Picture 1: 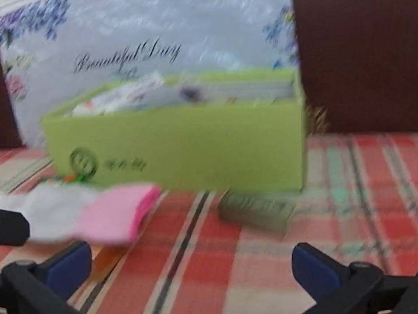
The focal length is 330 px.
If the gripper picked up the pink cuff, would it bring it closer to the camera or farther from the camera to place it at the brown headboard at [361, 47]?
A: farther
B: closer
A

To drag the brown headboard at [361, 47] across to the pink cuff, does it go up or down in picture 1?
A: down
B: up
A

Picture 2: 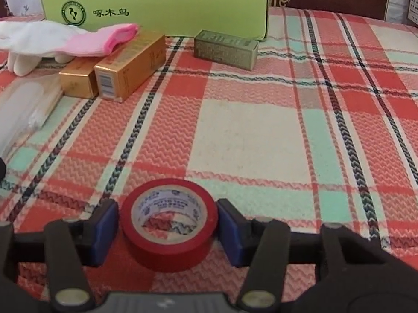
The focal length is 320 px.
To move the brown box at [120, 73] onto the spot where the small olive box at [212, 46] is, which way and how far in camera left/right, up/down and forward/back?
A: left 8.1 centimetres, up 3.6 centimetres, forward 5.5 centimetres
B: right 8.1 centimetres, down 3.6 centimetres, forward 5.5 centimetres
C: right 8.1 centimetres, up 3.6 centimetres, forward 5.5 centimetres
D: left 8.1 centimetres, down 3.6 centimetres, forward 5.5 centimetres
C

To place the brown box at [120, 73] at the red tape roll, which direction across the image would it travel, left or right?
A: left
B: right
B

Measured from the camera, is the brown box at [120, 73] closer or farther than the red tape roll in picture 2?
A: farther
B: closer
A

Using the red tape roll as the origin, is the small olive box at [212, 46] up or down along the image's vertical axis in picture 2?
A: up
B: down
A

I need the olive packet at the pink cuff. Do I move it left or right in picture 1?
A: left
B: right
A

